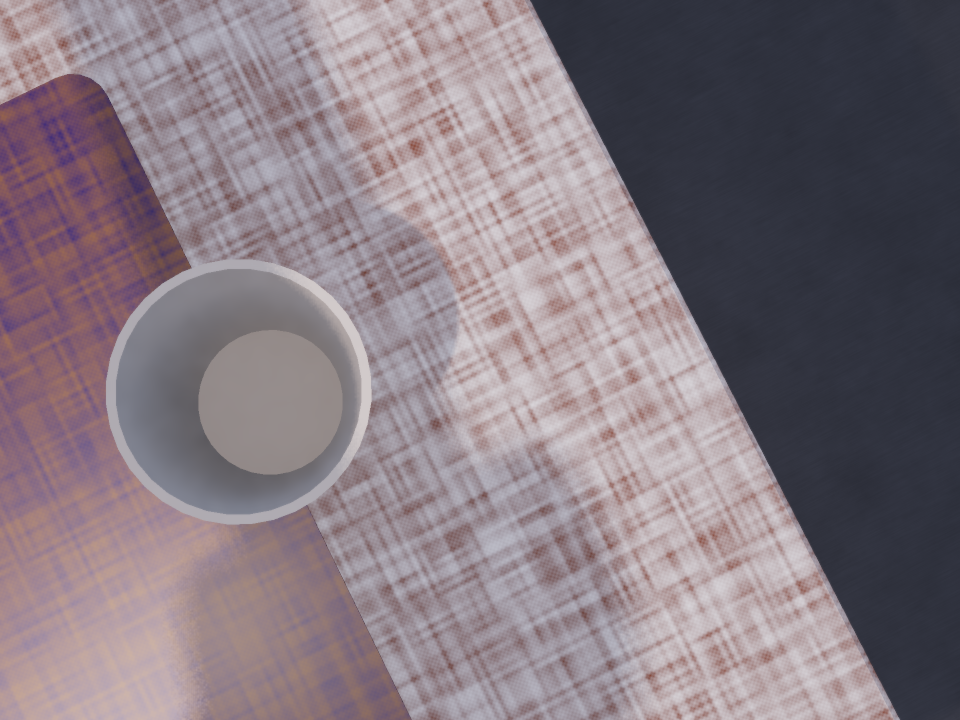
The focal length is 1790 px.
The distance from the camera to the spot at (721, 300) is 1.55 meters.
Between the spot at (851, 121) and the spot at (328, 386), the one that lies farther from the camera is the spot at (851, 121).
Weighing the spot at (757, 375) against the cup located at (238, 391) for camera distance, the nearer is the cup located at (238, 391).
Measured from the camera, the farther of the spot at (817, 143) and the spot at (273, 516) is the spot at (817, 143).
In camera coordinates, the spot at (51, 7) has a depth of 0.65 meters.
